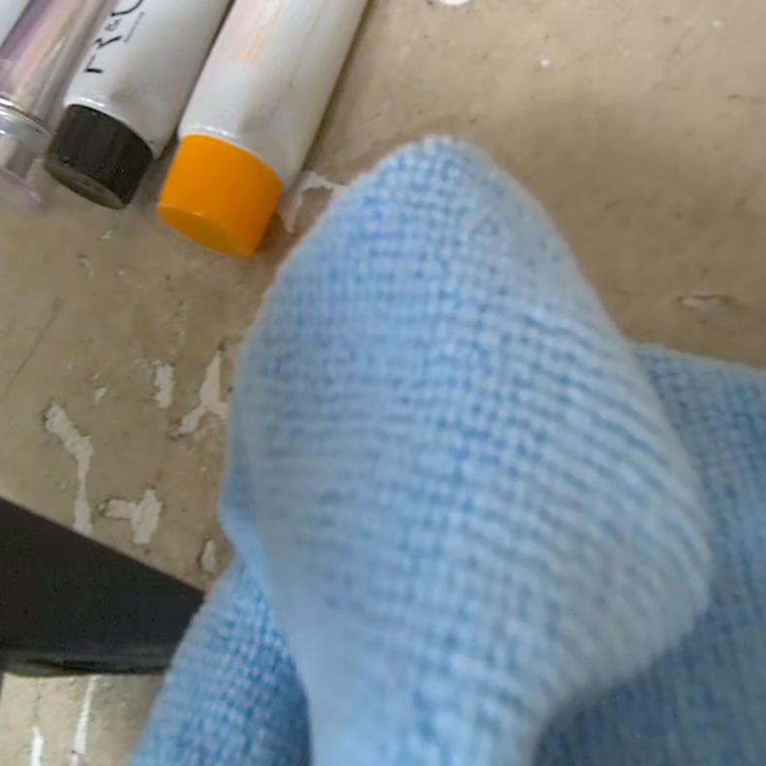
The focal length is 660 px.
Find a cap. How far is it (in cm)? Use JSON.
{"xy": [221, 191], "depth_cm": 16.5}
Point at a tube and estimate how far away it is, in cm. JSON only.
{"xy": [14, 109], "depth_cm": 23.1}
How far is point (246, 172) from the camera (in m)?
0.166
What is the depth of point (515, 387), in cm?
6.1
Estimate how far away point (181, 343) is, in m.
0.193
